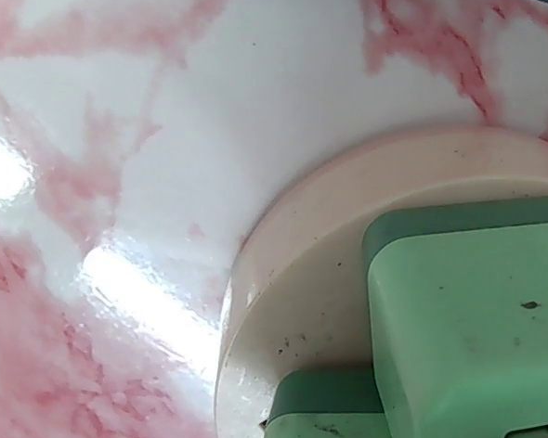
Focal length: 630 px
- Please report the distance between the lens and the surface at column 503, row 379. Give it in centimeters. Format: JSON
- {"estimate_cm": 6.1}
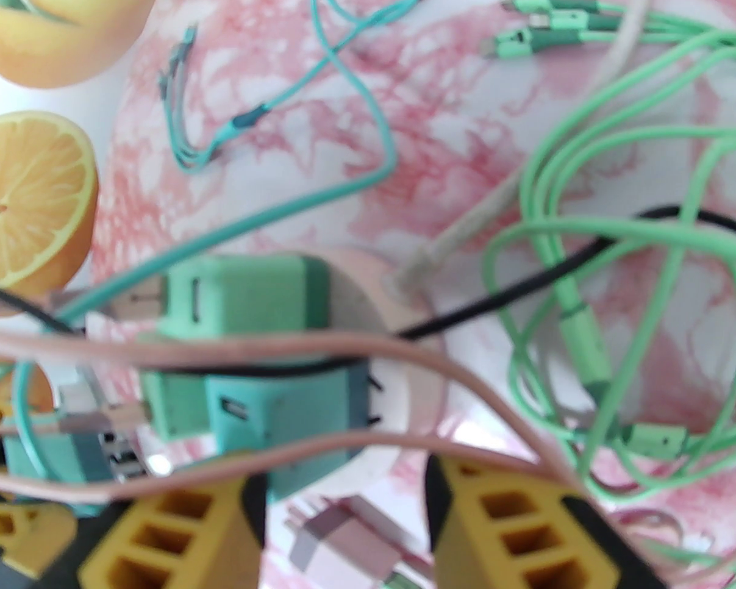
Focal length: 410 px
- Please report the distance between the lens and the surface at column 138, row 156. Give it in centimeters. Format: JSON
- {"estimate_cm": 30.4}
